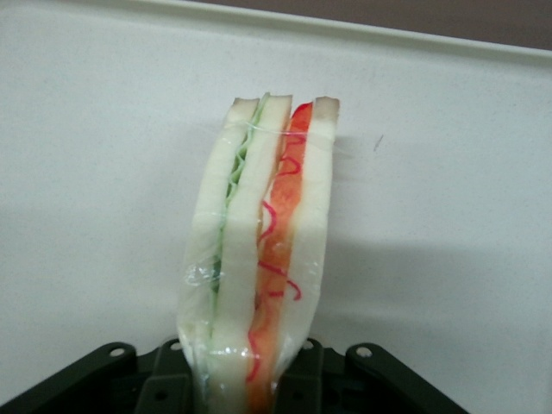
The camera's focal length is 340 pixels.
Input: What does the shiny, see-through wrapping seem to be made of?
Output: It seems to be made of thin clear plastic.
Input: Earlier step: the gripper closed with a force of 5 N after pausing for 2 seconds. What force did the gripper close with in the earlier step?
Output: The gripper closed with a force of 5 N.
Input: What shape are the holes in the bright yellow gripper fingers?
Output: The fingers are black; the holes are round.
Input: Next, the distance between the point at [515, 199] and the sandwich near [259, 249]. Roughly is fine.
Output: 165 mm
Input: Say the depth of the sandwich near [259, 249]. Roughly is fine.
Output: 111 mm
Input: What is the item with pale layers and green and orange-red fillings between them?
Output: It is a sandwich, or a model of one.
